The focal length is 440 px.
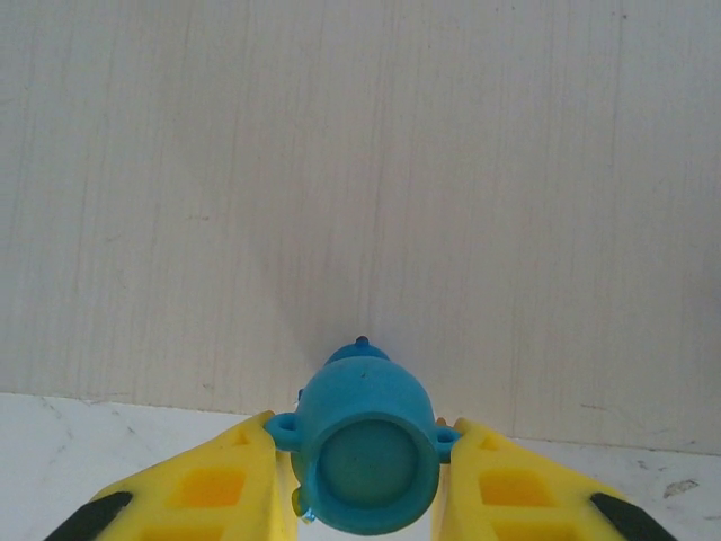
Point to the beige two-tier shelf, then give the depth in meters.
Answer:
[361,169], 0.189 meters

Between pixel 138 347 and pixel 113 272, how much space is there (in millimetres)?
34

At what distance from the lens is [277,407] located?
0.185 meters

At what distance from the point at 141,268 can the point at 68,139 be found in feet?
0.220

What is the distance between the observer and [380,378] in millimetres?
89

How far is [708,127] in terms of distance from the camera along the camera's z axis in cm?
18.4

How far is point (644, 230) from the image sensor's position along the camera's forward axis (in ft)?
0.602

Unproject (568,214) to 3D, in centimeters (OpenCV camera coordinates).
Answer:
(8.7, -2.5, 18.5)

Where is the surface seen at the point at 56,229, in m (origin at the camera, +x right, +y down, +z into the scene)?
(-0.133, -0.020, 0.192)

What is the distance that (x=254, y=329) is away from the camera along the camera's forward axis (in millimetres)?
187

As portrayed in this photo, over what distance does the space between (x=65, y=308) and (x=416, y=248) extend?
6.04 inches

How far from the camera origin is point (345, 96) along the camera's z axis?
0.624ft

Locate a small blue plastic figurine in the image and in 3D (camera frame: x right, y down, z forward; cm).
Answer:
[366, 469], at (0.1, 3.7, 8.3)

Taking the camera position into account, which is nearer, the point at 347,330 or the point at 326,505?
the point at 326,505

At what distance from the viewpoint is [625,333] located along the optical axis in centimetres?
18.2

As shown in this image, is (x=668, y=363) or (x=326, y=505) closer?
(x=326, y=505)

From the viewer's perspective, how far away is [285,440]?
8.1 centimetres

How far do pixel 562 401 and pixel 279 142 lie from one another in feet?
0.528
